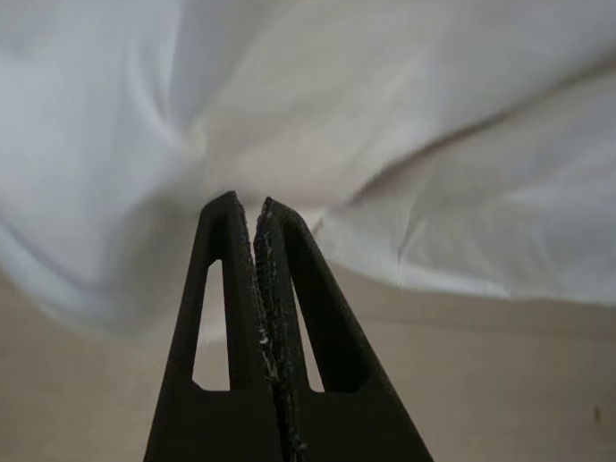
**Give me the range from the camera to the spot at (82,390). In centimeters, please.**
45.8 cm

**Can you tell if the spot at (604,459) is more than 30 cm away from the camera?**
yes

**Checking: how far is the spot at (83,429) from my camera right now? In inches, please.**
18.3 in

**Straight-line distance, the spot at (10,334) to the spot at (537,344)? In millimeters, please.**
468 mm

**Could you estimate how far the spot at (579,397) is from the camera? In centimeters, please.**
59.1 cm

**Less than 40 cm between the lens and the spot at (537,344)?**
no

